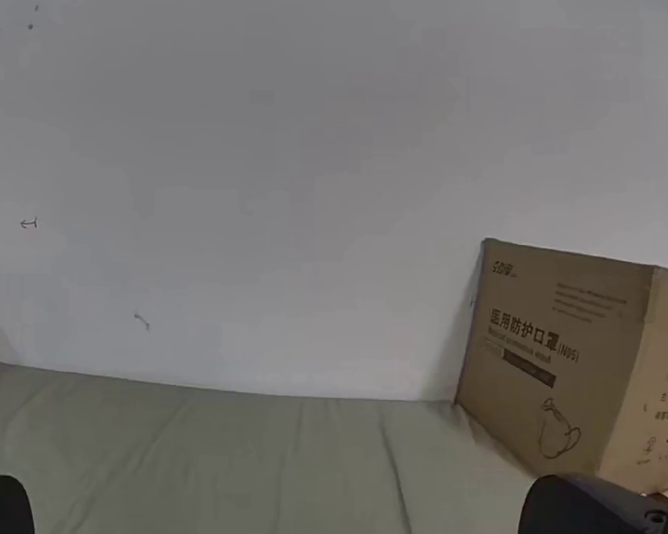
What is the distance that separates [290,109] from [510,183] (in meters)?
0.682

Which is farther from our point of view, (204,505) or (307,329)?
(307,329)

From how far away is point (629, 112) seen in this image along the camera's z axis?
1.337 meters

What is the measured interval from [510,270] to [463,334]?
25.9 cm

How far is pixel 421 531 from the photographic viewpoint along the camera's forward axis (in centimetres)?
62.5

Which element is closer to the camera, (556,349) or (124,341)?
(556,349)

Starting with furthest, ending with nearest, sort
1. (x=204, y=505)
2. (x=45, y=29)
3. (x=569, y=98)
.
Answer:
(x=569, y=98)
(x=45, y=29)
(x=204, y=505)

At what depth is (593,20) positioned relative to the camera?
1256mm

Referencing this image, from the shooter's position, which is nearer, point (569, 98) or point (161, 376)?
point (161, 376)

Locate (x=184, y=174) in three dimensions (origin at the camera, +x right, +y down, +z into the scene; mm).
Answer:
(-366, -232, 1025)

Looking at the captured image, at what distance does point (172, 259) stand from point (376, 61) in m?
0.756

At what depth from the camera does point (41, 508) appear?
481 millimetres

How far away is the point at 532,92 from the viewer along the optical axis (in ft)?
4.027

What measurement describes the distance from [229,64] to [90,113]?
14.88 inches

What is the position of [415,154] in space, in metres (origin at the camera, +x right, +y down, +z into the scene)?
(0.227, -0.307, 1.164)

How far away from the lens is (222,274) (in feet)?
3.537

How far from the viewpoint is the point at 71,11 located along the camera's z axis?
887 mm

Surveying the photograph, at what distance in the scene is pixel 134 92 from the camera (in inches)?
37.98

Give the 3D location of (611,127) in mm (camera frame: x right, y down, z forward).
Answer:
(996, -490, 1320)

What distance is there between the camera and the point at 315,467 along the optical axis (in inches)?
31.18

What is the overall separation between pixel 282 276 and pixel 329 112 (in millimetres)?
446

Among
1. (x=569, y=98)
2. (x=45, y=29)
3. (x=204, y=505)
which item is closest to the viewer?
(x=204, y=505)

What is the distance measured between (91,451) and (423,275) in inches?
36.80
